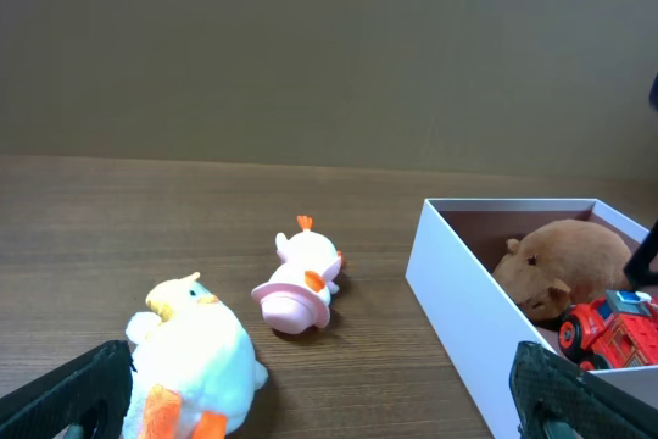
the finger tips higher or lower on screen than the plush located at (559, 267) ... lower
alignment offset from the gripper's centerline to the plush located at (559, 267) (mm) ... right 193, down 104
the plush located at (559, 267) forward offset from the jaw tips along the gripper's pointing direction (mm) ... 202
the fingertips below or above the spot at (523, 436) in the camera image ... above
